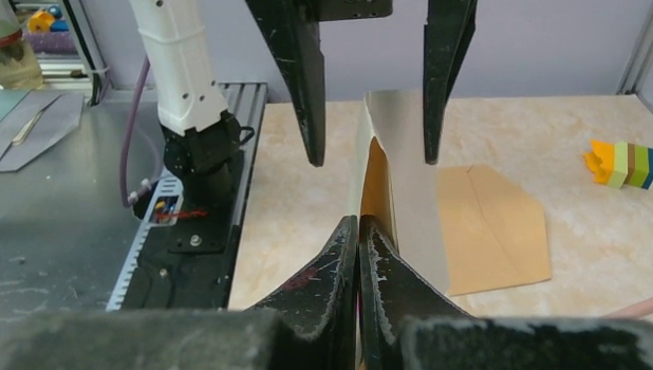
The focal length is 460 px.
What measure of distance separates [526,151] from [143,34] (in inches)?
22.30

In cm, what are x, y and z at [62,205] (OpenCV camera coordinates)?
(-35.9, 2.7, 66.3)

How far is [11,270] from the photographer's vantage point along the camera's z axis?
58.5 cm

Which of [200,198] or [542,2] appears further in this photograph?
[542,2]

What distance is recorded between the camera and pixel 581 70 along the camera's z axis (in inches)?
33.44

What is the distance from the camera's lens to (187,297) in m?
0.545

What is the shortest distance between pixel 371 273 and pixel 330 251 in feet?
0.056

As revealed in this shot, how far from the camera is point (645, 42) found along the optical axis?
789mm

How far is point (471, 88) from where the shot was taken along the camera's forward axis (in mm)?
886

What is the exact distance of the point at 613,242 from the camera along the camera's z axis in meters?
0.566

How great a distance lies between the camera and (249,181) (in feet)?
2.259

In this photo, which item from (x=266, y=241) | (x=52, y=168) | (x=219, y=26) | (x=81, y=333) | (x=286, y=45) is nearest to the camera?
(x=81, y=333)

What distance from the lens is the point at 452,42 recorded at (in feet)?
0.563

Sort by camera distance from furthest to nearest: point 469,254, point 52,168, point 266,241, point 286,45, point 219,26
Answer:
1. point 219,26
2. point 52,168
3. point 266,241
4. point 469,254
5. point 286,45

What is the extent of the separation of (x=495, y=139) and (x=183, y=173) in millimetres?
483

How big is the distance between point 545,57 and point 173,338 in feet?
3.100

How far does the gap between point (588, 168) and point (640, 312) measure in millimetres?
308

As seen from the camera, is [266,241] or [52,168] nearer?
[266,241]

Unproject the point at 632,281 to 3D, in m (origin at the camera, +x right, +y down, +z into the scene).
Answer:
(0.370, 0.118, 0.521)

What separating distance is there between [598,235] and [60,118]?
2.833 feet

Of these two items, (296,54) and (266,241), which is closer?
(296,54)

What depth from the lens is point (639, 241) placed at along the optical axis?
0.565m

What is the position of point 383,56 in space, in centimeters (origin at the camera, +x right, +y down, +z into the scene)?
(10.7, -24.1, 84.0)
